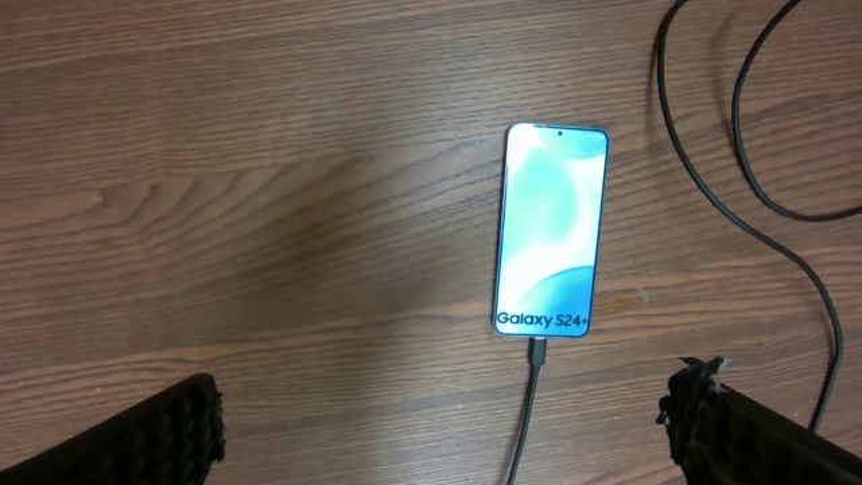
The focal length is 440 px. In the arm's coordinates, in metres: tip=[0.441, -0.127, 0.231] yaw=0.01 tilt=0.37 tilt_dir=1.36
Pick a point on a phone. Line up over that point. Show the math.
Phone: pixel (555, 170)
Where the gripper would land: (404, 256)
Error right in the picture ≈ 0.111 m
Error up in the picture ≈ 0.065 m
Picture right, in the arm's axes = (cos(yaw), sin(yaw)) = (cos(0.01), sin(0.01)) = (1.000, 0.010)
Picture up, in the arm's axes = (-sin(yaw), cos(yaw)) = (-0.010, 1.000)
Move = error right × picture right + error up × picture up = 0.111 × (1.000, 0.010) + 0.065 × (-0.010, 1.000) = (0.110, 0.066) m
Target = tip + move = (0.441, -0.127) + (0.110, 0.066) = (0.551, -0.061) m
Length of the move = √(0.110² + 0.066²) = 0.128 m
Lined up already (within 0.02 m)? 0.128 ≥ 0.02, so no
